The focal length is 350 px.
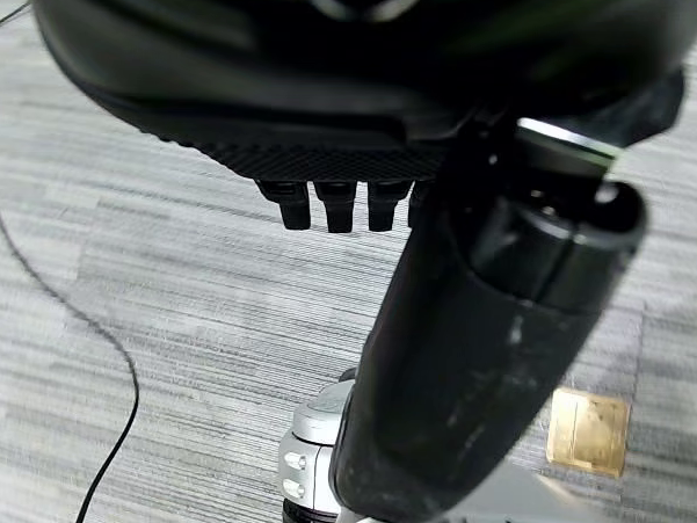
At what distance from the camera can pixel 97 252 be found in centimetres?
68.0

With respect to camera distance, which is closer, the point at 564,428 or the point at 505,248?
the point at 505,248

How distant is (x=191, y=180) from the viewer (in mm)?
687

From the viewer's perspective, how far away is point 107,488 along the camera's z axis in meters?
0.599

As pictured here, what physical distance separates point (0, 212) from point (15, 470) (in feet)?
1.576

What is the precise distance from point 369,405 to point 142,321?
26.89 inches

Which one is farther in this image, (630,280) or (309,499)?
(630,280)

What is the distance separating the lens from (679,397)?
0.530 metres

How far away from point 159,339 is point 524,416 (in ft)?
2.265

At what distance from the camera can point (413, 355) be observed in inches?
2.59

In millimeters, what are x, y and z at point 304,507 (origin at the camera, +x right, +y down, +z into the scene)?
(-34, 192, 270)

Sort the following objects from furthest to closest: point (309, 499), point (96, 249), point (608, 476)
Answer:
1. point (96, 249)
2. point (608, 476)
3. point (309, 499)

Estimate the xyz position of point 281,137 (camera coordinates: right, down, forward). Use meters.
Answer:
(-0.012, -0.023, 0.067)

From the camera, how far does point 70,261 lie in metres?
0.683

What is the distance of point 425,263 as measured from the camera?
0.061m

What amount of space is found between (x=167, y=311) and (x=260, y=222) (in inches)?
9.04

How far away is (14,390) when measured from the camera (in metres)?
0.651

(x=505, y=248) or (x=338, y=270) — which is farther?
(x=338, y=270)

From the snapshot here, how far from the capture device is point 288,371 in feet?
1.976

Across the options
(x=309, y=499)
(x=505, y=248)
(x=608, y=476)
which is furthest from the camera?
(x=608, y=476)

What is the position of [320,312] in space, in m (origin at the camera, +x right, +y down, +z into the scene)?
(-0.048, 0.090, 0.615)

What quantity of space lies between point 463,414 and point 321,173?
0.199ft

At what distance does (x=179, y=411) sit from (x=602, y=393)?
27.64 inches
